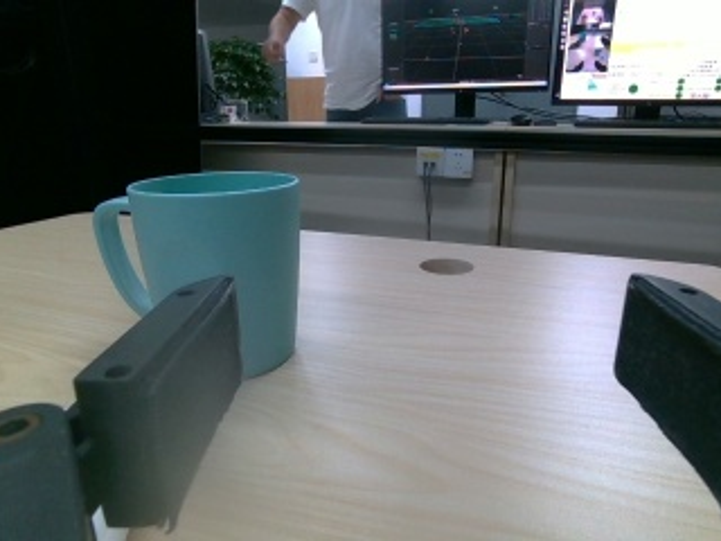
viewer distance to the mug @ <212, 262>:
0.234 meters
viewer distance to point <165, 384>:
0.069 meters
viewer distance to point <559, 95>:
1.559 meters
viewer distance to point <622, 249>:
1.366 meters
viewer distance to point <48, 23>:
1.117 meters
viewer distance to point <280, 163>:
1.632 meters
